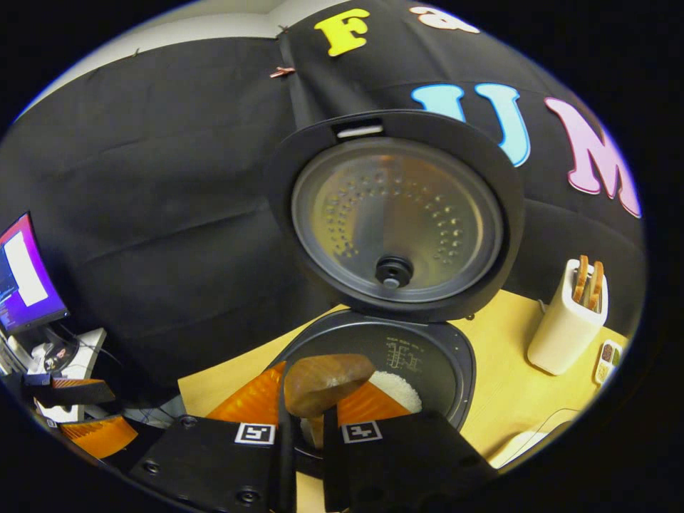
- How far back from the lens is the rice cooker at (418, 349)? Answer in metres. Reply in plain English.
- In this image, the depth of the rice cooker at (418, 349) is roughly 0.250 metres.
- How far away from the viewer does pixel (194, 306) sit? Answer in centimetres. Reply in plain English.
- Seen from the camera, pixel (194, 306) lies at a depth of 67.7 centimetres.
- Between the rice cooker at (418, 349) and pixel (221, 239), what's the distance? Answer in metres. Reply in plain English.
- The rice cooker at (418, 349) and pixel (221, 239) are 0.699 metres apart.
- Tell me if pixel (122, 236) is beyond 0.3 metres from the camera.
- Yes.
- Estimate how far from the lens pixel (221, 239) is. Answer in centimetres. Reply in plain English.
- In camera coordinates, pixel (221, 239) has a depth of 69.8 centimetres.
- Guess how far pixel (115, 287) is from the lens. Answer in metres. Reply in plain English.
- Along the camera's viewing axis, pixel (115, 287) is 0.467 metres out.
